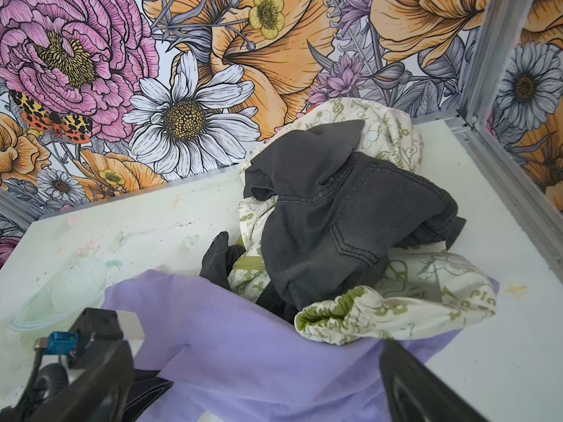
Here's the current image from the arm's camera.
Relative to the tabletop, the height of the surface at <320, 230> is 4.3 inches.
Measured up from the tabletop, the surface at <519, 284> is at 0.0 inches.
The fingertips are 10.6 inches off the tabletop.
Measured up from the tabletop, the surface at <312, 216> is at 4.6 inches.
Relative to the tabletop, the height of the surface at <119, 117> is 6.9 inches.
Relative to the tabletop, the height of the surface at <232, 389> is 3.2 inches.
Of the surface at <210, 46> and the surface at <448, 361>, the surface at <210, 46> is higher.
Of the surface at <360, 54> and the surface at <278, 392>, the surface at <360, 54> is higher.
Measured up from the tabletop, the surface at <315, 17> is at 8.5 inches.
